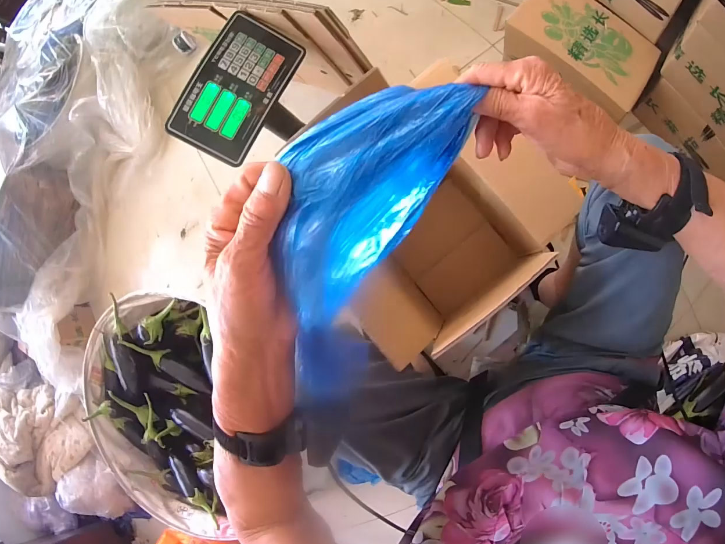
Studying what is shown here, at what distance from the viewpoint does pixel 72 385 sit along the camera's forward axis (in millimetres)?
976

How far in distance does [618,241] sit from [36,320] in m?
1.468

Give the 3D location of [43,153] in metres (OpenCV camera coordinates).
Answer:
(-1.214, -0.406, 0.895)

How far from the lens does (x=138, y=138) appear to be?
934 mm

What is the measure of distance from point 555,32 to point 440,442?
0.711 metres

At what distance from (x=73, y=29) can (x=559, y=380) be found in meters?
1.769

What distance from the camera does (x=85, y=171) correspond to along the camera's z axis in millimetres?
951

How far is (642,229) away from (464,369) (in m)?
0.515

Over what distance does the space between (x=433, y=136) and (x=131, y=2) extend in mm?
1293

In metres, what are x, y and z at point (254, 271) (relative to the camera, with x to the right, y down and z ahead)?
(-0.060, 0.000, 0.192)

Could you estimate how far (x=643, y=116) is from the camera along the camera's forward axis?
57.2cm

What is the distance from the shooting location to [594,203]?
33.1cm

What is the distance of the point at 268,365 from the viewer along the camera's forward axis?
0.226m

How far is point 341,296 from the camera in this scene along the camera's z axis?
367 mm

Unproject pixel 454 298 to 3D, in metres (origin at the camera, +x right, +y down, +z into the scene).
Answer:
(0.171, 0.052, 0.651)

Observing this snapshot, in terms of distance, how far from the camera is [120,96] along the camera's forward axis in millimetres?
882

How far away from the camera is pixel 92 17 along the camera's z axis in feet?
2.447
